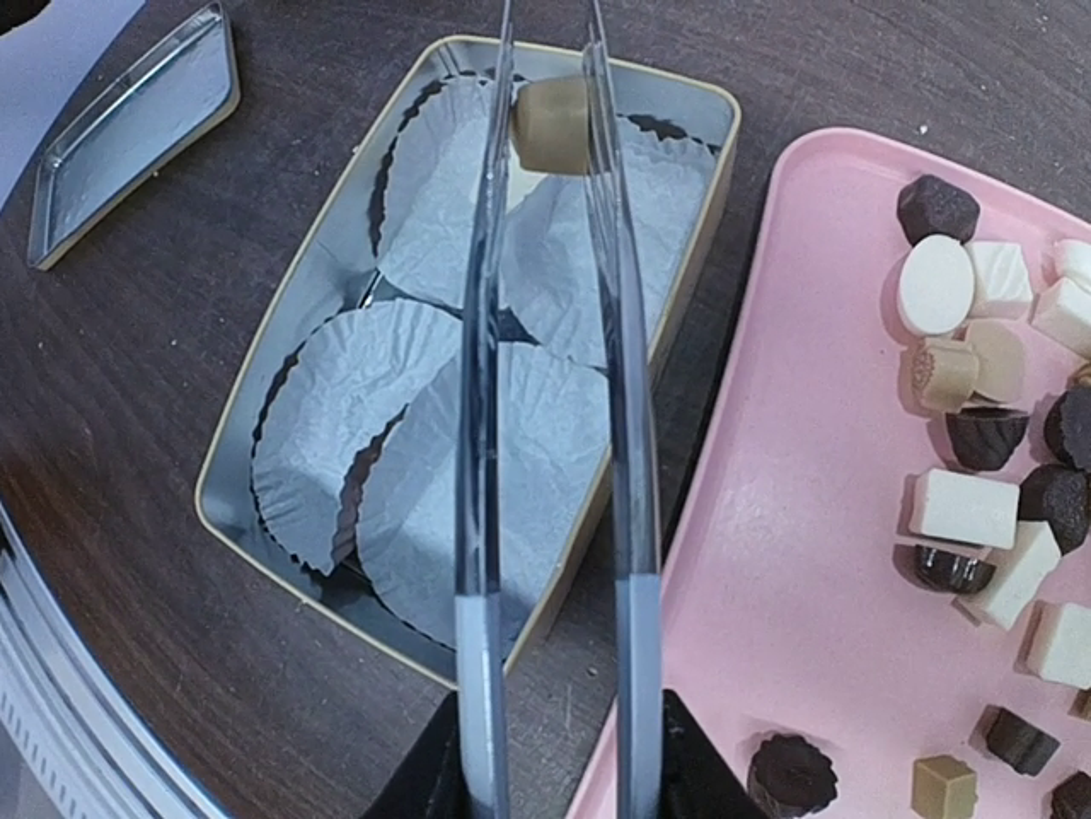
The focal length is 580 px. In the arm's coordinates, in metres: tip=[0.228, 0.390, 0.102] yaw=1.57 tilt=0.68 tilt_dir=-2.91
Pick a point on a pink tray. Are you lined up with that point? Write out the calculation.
Pink tray: pixel (796, 630)
Where the gripper would land if it went straight down: (613, 637)
Gap right in the picture ≈ 0.060 m
Gap up in the picture ≈ 0.000 m
Picture right, in the arm's axes = (cos(yaw), sin(yaw)) = (cos(1.57), sin(1.57)) = (0.001, 1.000)
Picture up, in the arm's axes = (-sin(yaw), cos(yaw)) = (-1.000, 0.001)
Move = gap right × picture right + gap up × picture up = 0.060 × (0.001, 1.000) + 0.000 × (-1.000, 0.001) = (0.000, 0.060) m
Goal = tip + move = (0.228, 0.390) + (0.000, 0.060) = (0.228, 0.450) m
Length of the move = √(0.000² + 0.060²) = 0.060 m
Lined up (within 0.02 m)? 0.060 ≥ 0.02, so no
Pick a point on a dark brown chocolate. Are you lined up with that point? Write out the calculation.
Dark brown chocolate: pixel (933, 205)
Where the gripper would land if it went straight down: (613, 637)
Gap right in the picture ≈ 0.123 m
Gap up in the picture ≈ 0.137 m
Picture right, in the arm's axes = (cos(yaw), sin(yaw)) = (cos(1.57), sin(1.57)) = (0.001, 1.000)
Picture up, in the arm's axes = (-sin(yaw), cos(yaw)) = (-1.000, 0.001)
Move = gap right × picture right + gap up × picture up = 0.123 × (0.001, 1.000) + 0.137 × (-1.000, 0.001) = (-0.137, 0.123) m
Goal = tip + move = (0.228, 0.390) + (-0.137, 0.123) = (0.091, 0.513) m
Length of the move = √((-0.137)² + 0.123²) = 0.184 m
Lined up (within 0.02 m)? 0.184 ≥ 0.02, so no
